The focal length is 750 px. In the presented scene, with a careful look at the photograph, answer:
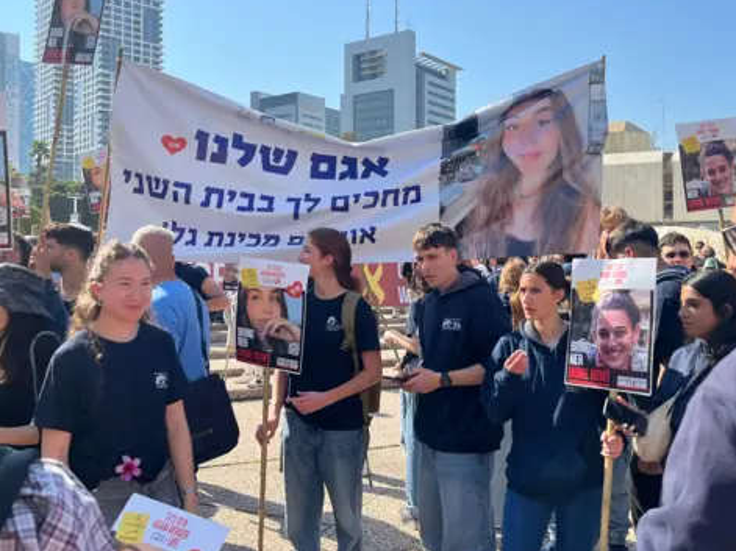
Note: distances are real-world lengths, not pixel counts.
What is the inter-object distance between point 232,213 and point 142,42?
220 ft

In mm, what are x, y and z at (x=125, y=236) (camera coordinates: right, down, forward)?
(-1404, -227, 4363)

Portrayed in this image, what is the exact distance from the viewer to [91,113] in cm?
5185

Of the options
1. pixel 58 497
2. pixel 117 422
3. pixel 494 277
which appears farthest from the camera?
pixel 494 277

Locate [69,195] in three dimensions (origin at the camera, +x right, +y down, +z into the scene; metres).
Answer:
(-21.04, -5.62, 53.13)

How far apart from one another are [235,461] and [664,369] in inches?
162

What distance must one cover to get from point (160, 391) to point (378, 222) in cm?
219

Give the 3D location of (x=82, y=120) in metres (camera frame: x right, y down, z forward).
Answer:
(-21.11, -11.43, 55.63)

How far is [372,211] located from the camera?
15.9 ft

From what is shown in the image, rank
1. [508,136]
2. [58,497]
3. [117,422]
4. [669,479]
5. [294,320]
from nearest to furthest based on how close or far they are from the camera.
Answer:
[58,497]
[669,479]
[117,422]
[294,320]
[508,136]

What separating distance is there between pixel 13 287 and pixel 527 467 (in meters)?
2.55

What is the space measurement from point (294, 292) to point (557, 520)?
5.53 ft

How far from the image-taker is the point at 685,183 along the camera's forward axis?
719cm

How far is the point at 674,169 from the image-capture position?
153 ft

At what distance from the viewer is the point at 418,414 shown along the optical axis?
401cm

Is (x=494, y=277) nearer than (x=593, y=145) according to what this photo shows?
No

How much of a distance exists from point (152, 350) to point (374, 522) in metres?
2.74

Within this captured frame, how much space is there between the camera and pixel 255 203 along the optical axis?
15.4 feet

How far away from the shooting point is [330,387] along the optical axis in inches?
155

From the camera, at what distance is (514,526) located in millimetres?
3498

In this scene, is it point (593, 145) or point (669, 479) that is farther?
point (593, 145)

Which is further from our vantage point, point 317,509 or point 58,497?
point 317,509

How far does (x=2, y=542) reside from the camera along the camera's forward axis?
0.99m
